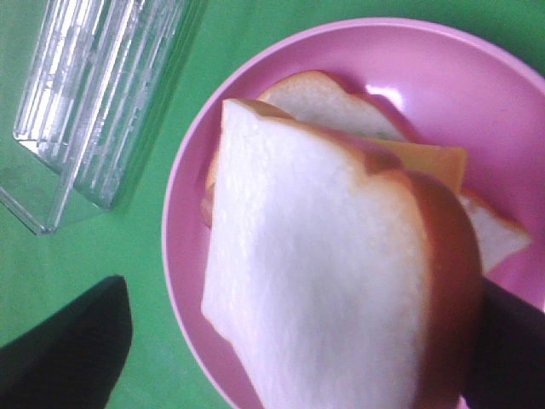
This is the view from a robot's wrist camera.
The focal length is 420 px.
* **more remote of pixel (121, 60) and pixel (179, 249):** pixel (121, 60)
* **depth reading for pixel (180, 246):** 24.1 centimeters
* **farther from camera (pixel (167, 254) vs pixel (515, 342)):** pixel (167, 254)
